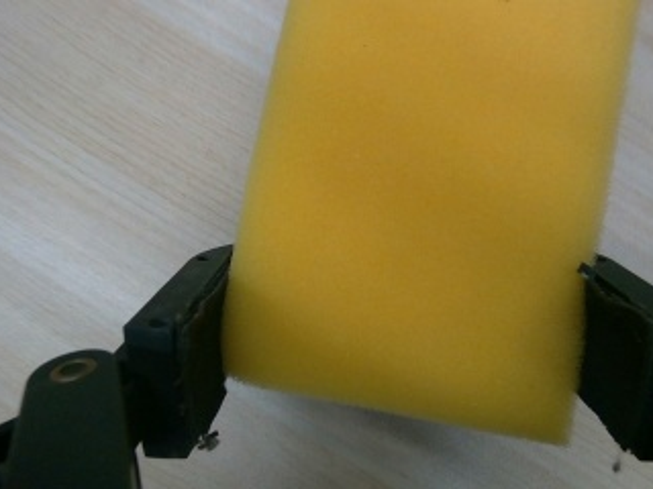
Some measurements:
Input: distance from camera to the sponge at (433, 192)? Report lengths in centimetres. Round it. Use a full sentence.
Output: The depth of the sponge at (433, 192) is 9 centimetres.
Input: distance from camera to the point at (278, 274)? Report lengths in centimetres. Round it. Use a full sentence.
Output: The depth of the point at (278, 274) is 9 centimetres.
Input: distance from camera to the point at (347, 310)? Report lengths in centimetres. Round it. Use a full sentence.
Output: The depth of the point at (347, 310) is 8 centimetres.
